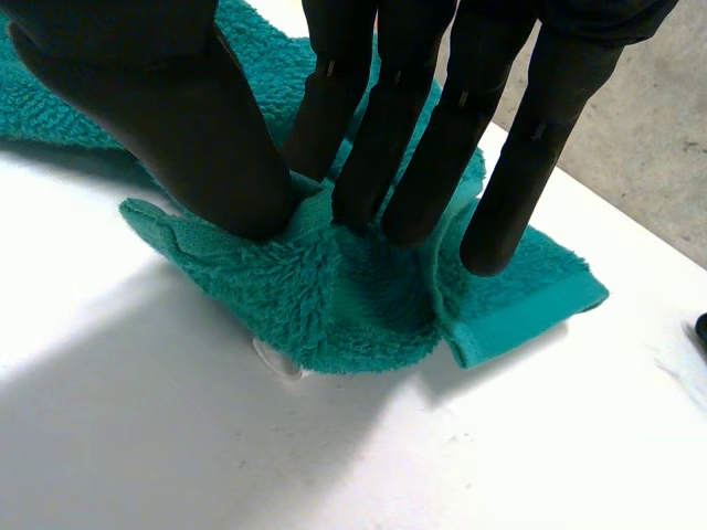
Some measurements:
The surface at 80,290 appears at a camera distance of 0.12 metres.
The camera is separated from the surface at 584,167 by 0.59 metres.
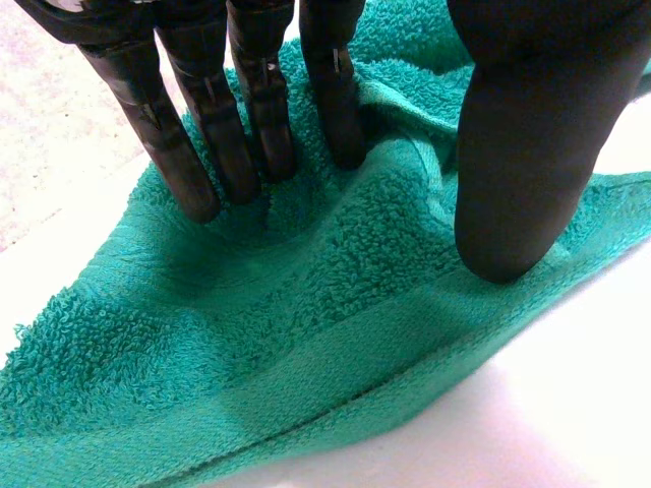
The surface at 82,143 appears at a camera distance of 0.52 metres.
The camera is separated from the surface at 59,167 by 0.51 metres.
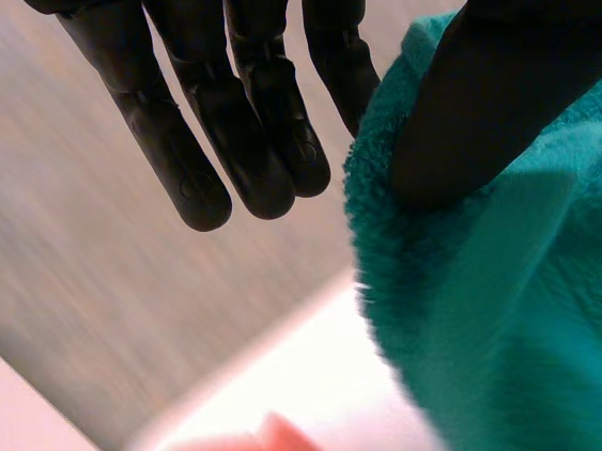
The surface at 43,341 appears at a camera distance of 0.52 metres.
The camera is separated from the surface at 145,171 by 0.52 metres.
